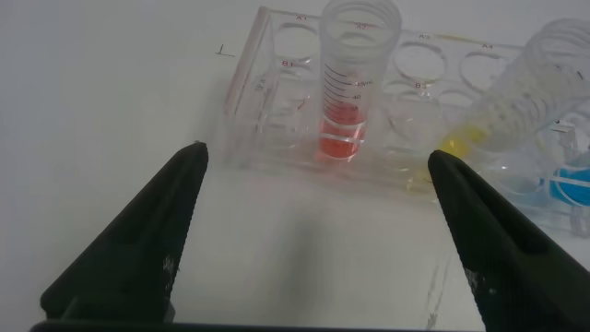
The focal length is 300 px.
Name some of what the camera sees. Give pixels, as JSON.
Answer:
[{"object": "clear rack", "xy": [277, 101]}]

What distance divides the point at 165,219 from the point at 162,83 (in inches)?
7.80

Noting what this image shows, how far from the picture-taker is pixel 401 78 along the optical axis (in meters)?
0.244

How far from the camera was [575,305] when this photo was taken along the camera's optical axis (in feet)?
0.204

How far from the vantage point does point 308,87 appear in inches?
9.49

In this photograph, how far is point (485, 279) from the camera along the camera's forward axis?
0.277ft

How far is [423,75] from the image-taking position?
24.6cm

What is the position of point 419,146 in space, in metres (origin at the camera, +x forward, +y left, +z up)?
(0.213, -0.091, 0.016)

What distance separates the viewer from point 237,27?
271 mm

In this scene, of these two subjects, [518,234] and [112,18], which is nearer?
[518,234]

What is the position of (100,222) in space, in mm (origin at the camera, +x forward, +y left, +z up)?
(202, 131, -36)

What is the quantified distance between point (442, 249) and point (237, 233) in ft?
0.437

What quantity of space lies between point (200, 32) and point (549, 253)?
0.284m

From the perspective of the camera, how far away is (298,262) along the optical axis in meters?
0.190

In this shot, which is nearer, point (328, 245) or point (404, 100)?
point (328, 245)

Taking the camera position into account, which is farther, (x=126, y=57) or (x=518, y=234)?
(x=126, y=57)

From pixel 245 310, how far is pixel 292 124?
0.131 meters

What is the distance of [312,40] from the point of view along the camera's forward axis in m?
0.263
